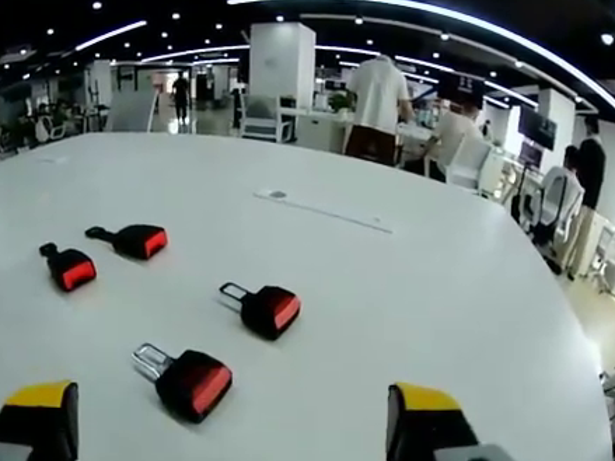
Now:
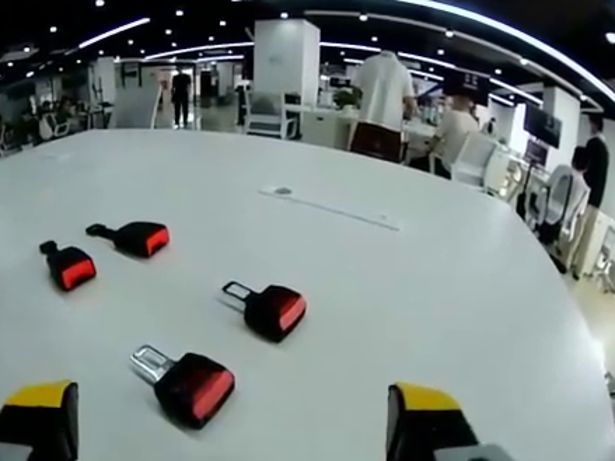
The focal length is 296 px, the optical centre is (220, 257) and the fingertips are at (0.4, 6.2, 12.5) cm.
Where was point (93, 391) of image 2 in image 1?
[93, 391]
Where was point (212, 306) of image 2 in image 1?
[209, 306]
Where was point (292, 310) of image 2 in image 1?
[286, 309]
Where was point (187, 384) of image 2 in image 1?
[186, 380]
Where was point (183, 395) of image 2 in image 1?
[183, 391]
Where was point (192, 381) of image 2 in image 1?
[192, 378]
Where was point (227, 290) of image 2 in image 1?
[224, 291]
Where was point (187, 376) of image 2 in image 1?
[186, 372]
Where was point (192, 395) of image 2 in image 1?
[192, 391]
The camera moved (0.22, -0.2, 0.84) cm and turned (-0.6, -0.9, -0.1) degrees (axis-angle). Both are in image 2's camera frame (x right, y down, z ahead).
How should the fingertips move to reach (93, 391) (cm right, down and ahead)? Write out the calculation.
Same point in image 1: (93, 391)
Lens distortion: too large to triangulate
Estimated depth ≈ 21.5 cm
Right of the camera ≈ -10.8 cm
Down from the camera ≈ 11.4 cm
Offset = (right, down, depth) − fingertips = (-10.8, 11.4, 21.5) − (0.4, 6.2, 12.5) = (-11.2, 5.2, 9.0) cm
If I closed now, would that point be between the fingertips? no
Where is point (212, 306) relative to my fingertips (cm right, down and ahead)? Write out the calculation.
Same point in image 1: (209, 306)
Lens distortion: small
Without the rotation = (209, 306) rotated by (0.6, 0.9, 0.1) degrees = (214, 303)
Shift in y = 303 − 306 = -3 px, too small to triangulate
Estimated depth ≈ 30.9 cm
Right of the camera = (x − centre x) × depth / focal length = (212 − 220) × 30.9 / 296 = -0.8 cm
Down from the camera = (y − centre y) × depth / focal length = (306 − 257) × 30.9 / 296 = 5.1 cm
Offset = (right, down, depth) − fingertips = (-0.8, 5.1, 30.9) − (0.4, 6.2, 12.5) = (-1.2, -1.1, 18.4) cm
If I closed now, would that point be between the fingertips? no
